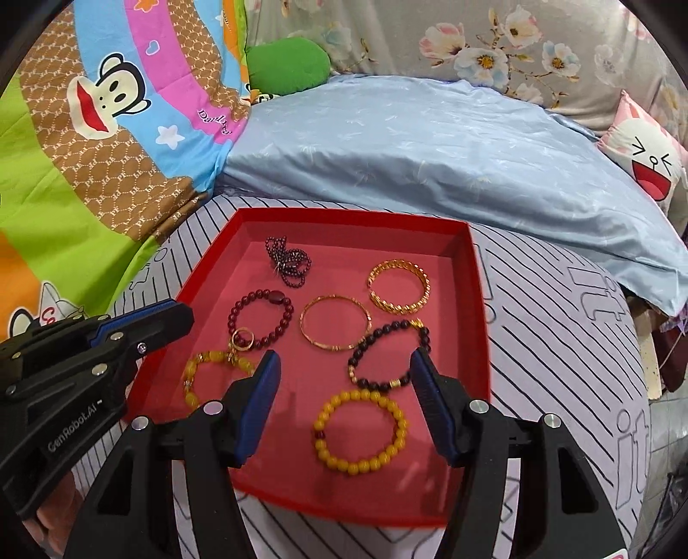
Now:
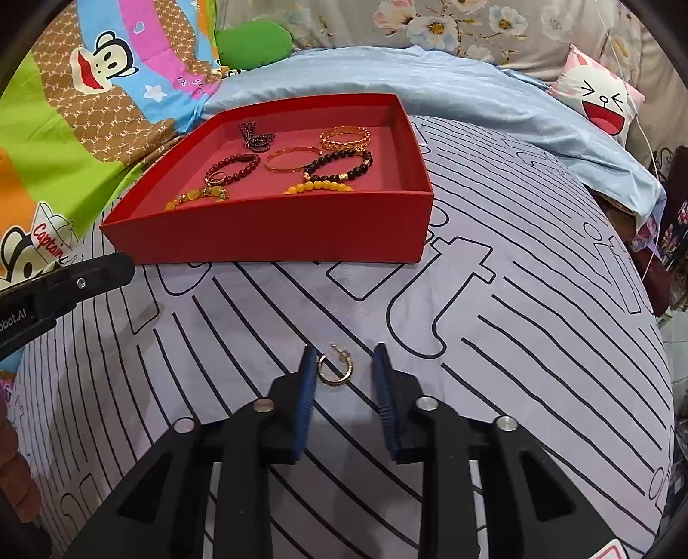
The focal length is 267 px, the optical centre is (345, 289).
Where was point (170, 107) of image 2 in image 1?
[188, 155]
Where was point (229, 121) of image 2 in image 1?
[254, 221]
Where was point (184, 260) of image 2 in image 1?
hidden
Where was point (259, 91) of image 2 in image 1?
[292, 152]
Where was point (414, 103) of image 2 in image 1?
[474, 192]
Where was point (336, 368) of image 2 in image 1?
out of view
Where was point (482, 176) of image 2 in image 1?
[542, 366]
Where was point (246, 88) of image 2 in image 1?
[276, 141]
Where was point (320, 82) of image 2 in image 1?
[365, 151]
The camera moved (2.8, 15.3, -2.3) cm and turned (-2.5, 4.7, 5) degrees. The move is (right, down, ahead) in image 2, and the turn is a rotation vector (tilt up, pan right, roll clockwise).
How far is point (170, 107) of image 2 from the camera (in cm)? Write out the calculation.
Same point in image 1: (188, 155)
Lens distortion: too large to triangulate
Depth by eye: about 38.5 cm
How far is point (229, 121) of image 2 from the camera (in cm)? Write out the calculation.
Same point in image 1: (254, 221)
Lens distortion: too large to triangulate
Depth by eye: about 28.7 cm
